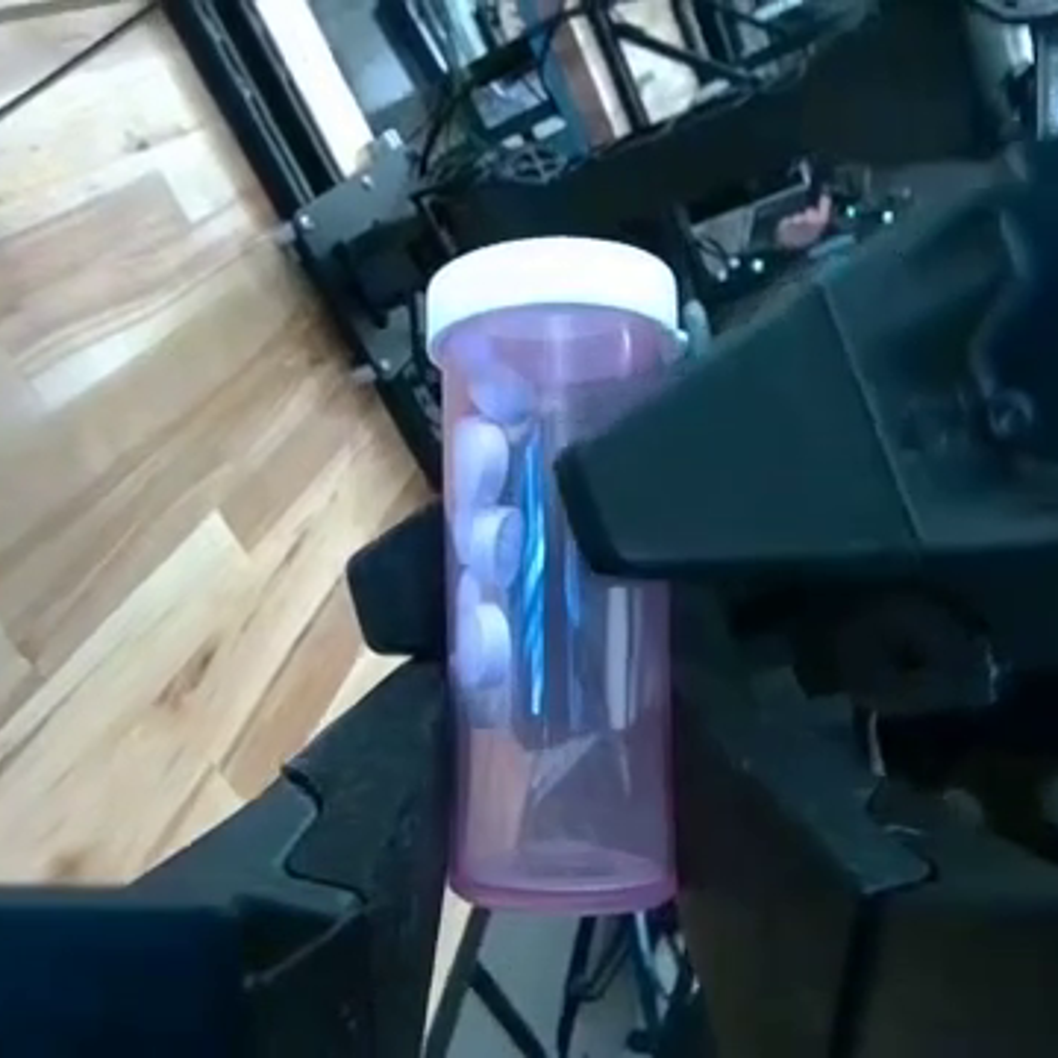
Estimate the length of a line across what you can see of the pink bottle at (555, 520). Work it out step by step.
Physical size ≈ 6.7 cm
Endpoints: (555, 239), (555, 909)
Apparent size = 909 - 239 = 670 px
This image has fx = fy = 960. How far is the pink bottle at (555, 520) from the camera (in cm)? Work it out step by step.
Depth = focal length * physical size / apparent size = 960 * 6.7 / 670 = 9.6 cm
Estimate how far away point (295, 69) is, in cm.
67.4
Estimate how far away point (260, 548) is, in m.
0.541
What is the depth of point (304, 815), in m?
0.068
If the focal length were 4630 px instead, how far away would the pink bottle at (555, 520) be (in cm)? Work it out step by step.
Depth = focal length * physical size / apparent size = 4630 * 6.7 / 670 = 46.3 cm
